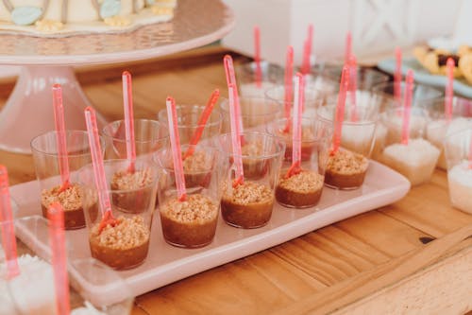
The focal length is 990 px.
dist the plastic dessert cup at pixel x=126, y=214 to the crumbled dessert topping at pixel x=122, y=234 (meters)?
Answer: 0.014m
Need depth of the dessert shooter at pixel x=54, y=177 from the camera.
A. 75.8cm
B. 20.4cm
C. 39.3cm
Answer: A
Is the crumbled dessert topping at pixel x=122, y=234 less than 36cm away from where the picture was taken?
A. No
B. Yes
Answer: A
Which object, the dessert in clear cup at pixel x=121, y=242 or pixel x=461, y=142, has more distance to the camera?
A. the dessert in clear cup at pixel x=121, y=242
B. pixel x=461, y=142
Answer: B
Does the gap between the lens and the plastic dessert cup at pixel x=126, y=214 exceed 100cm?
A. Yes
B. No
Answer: B
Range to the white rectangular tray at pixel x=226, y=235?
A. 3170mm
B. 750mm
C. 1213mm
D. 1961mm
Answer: B
